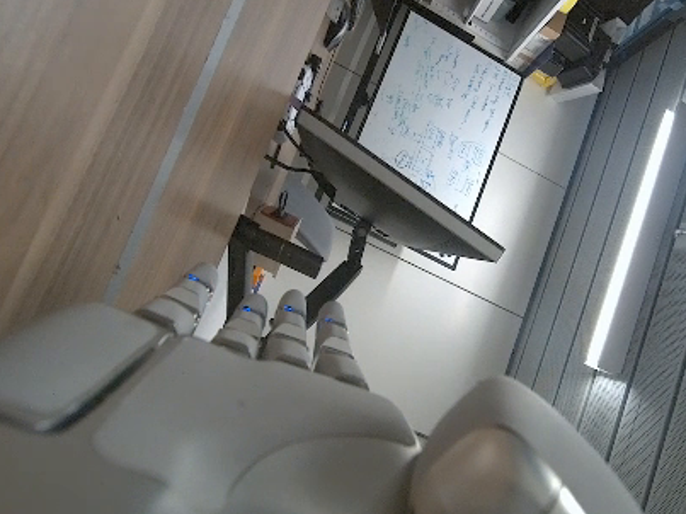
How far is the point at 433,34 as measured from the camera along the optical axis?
213.9 cm

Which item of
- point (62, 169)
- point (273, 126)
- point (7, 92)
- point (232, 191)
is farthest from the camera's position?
point (273, 126)

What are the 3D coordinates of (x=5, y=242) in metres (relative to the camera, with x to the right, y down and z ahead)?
(-0.126, -0.005, 0.150)

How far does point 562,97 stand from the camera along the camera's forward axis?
7.941ft

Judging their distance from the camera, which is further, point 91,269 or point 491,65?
point 491,65

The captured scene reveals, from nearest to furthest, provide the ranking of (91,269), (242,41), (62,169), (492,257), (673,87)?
(62,169), (91,269), (242,41), (492,257), (673,87)

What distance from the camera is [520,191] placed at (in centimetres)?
239.0

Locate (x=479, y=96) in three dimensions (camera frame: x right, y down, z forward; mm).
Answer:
(787, -848, 2140)

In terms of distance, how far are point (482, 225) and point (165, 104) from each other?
2358 mm

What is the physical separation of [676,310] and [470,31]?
5.619ft

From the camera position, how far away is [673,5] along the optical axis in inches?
78.32

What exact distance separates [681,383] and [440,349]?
1.181 meters

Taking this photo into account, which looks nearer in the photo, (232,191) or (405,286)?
(232,191)

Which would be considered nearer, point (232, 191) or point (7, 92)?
point (7, 92)

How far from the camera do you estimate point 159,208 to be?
26.3 cm

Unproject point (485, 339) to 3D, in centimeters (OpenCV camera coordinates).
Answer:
(91.2, 48.5, 231.8)

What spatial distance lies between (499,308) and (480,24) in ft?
5.215

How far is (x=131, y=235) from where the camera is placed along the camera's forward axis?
24.1 cm

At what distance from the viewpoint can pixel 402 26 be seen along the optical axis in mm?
2129

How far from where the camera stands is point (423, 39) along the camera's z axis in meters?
2.132

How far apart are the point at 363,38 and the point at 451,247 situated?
1882 millimetres

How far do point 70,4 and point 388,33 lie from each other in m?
2.281

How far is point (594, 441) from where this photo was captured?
1.566 m
